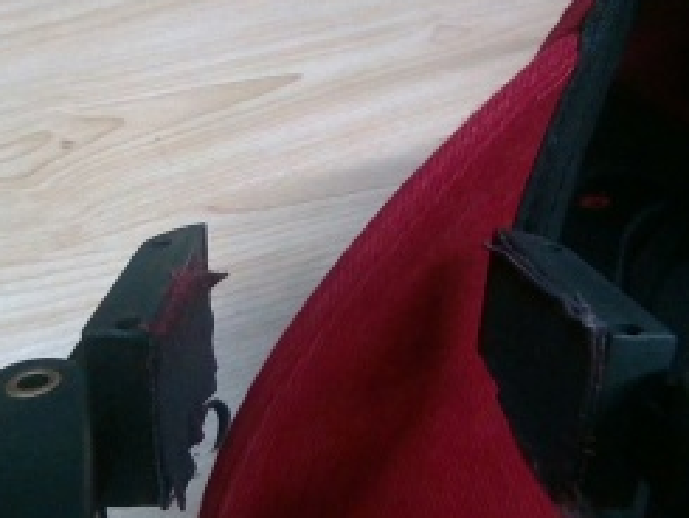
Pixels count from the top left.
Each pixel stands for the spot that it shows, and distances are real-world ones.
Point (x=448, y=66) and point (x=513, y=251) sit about 7.1 in from each other.
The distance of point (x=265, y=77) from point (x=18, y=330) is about 5.2 in.
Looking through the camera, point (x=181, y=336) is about 3.2 in away.
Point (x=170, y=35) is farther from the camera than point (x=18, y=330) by 3.1 in.
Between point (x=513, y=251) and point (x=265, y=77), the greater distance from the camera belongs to point (x=265, y=77).
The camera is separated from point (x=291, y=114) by 9.0 in.
